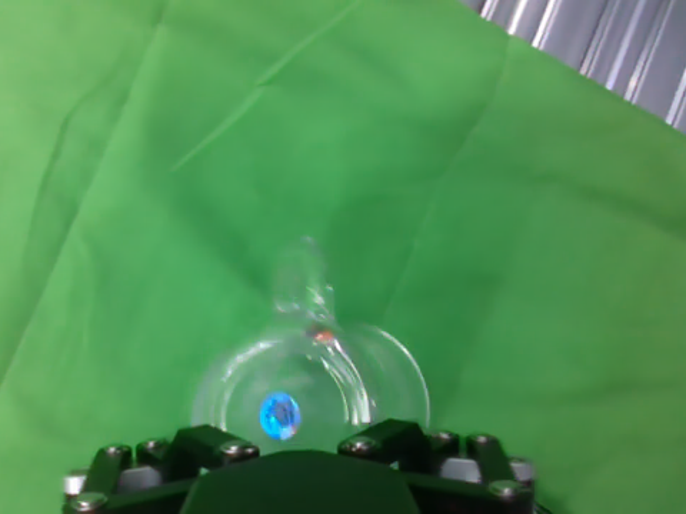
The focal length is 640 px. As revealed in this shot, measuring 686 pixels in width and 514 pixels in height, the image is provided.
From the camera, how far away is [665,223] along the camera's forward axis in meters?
0.442

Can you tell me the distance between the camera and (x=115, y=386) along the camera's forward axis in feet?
1.067

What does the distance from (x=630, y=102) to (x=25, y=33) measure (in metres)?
0.358

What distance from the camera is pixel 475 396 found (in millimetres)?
409

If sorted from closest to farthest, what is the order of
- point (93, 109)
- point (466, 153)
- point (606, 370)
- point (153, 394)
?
point (93, 109)
point (153, 394)
point (466, 153)
point (606, 370)

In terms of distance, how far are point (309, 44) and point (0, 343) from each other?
21.4 cm

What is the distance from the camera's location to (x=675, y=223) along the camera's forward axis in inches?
17.53

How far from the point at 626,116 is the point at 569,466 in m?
0.231

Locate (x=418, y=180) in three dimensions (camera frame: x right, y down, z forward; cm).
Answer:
(4.3, -4.4, 37.3)

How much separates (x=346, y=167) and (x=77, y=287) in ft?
0.504

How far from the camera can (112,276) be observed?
31.7 centimetres

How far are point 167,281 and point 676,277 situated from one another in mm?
342

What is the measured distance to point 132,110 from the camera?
0.310m

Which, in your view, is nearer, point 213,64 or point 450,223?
point 213,64

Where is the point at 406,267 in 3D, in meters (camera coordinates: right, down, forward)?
(0.037, 0.006, 0.379)

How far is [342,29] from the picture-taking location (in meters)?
0.342

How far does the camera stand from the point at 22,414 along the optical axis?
1.017ft

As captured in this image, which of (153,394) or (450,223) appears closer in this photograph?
(153,394)

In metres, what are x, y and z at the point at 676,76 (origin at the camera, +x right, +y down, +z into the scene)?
(0.220, -0.119, 0.439)

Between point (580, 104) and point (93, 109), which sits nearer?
point (93, 109)

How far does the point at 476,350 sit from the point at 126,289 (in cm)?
21.3

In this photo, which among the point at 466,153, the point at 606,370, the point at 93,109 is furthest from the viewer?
the point at 606,370

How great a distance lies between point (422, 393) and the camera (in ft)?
1.291
